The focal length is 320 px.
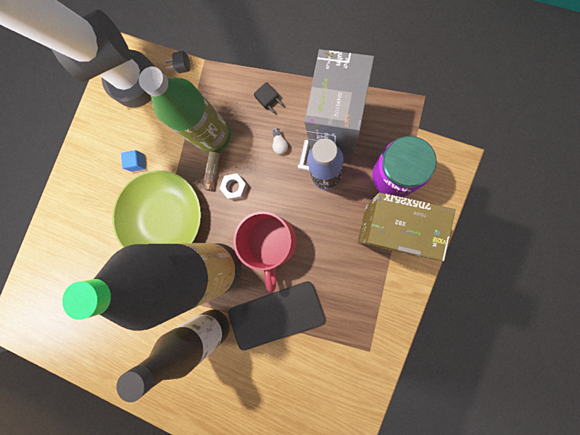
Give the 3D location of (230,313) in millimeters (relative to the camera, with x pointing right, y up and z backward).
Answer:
(-99, -161, -544)

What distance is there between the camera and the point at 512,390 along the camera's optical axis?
130.6 centimetres

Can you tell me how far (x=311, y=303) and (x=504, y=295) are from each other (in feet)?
3.892

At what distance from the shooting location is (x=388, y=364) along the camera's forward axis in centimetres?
51.5

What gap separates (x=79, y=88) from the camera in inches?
65.21

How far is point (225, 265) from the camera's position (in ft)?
1.559

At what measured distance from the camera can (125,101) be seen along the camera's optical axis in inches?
22.63

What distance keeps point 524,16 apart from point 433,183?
4.725ft

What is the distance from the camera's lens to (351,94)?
393 mm

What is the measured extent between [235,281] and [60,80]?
1.777 metres

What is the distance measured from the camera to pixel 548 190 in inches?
53.00

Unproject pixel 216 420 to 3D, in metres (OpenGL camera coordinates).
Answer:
(-0.123, -0.339, -0.542)

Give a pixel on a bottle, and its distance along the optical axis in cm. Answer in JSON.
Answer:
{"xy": [154, 283], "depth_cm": 30.4}

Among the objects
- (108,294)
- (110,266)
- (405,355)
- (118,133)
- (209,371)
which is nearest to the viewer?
(108,294)

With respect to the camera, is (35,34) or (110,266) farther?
(35,34)

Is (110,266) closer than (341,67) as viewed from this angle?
Yes

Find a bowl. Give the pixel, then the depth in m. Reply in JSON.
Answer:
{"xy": [156, 210], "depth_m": 0.579}

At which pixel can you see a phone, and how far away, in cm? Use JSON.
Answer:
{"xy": [276, 315], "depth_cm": 53.4}

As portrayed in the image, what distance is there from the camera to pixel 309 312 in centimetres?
52.8

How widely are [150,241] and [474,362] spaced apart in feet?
4.512
